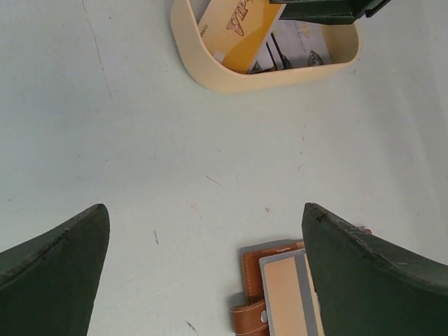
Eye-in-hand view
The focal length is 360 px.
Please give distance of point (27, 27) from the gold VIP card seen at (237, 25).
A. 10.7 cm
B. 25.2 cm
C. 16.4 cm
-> C
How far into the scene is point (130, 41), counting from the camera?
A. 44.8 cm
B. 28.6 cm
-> B
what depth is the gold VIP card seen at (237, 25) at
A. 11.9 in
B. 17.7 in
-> A
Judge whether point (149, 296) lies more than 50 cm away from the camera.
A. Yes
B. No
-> B
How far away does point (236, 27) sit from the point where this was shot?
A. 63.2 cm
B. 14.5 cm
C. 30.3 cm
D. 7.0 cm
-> C
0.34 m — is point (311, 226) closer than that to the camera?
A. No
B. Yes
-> B
